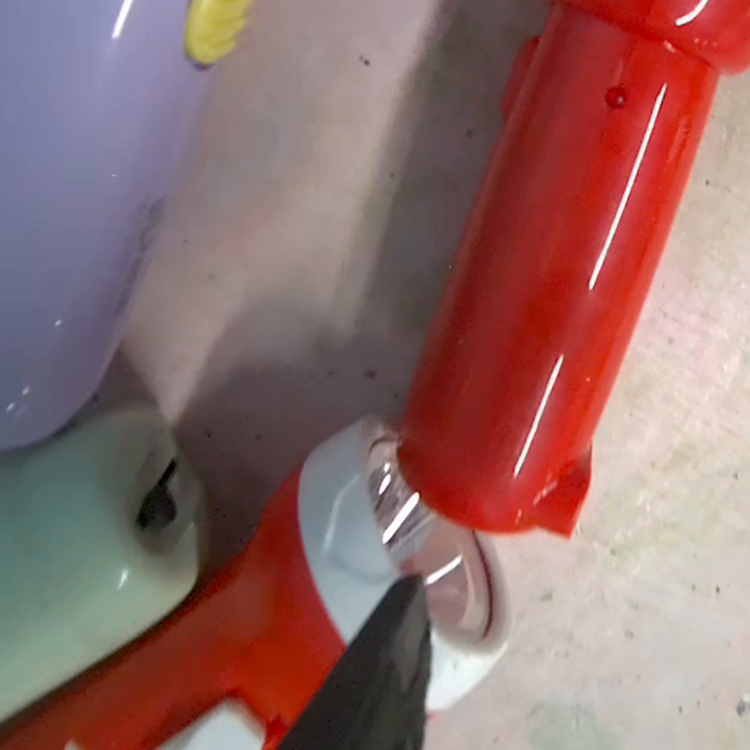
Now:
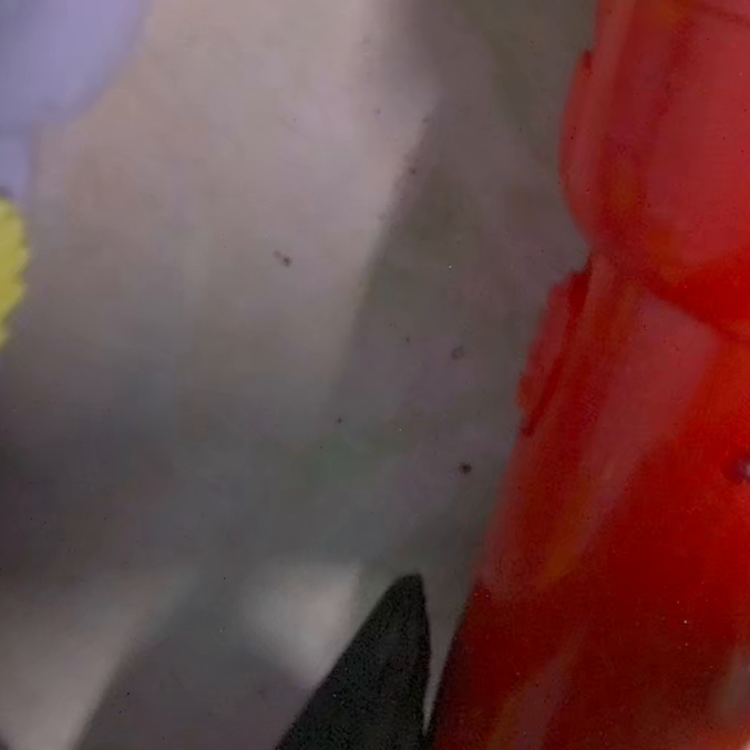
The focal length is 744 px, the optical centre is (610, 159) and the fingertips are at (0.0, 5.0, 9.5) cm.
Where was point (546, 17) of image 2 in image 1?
out of view
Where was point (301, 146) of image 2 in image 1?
out of view
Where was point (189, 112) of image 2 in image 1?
out of view
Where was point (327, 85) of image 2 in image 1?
out of view
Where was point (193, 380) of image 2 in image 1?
[303, 139]
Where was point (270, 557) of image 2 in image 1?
[341, 270]
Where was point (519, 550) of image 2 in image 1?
[504, 176]
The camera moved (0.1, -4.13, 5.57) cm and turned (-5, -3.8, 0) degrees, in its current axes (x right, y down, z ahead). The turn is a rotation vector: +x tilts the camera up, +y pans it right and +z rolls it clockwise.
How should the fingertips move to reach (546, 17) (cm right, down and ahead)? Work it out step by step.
Same point in image 1: out of view, so can't triangulate
Estimated depth ≈ 8.7 cm
Right of the camera = (x − centre x) × depth ÷ focal length = (546 − 610) × 8.7 ÷ 744 = -0.7 cm
Down from the camera = (y − centre y) × depth ÷ focal length = (17 − 159) × 8.7 ÷ 744 = -1.7 cm
From the fingertips = (right, down, depth) − fingertips = (-0.7, -1.7, 8.7) − (0.0, 5.0, 9.5) = (-0.7, -6.7, -0.8) cm
Between the fingers? no
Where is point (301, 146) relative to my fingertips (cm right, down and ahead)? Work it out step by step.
Same point in image 1: out of view, so can't triangulate
Estimated depth ≈ 8.6 cm
Right of the camera = (x − centre x) × depth ÷ focal length = (301 − 610) × 8.6 ÷ 744 = -3.6 cm
Down from the camera = (y − centre y) × depth ÷ focal length = (146 − 159) × 8.6 ÷ 744 = -0.2 cm
From the fingertips = (right, down, depth) − fingertips = (-3.6, -0.2, 8.6) − (0.0, 5.0, 9.5) = (-3.6, -5.2, -0.9) cm
Between the fingers? no
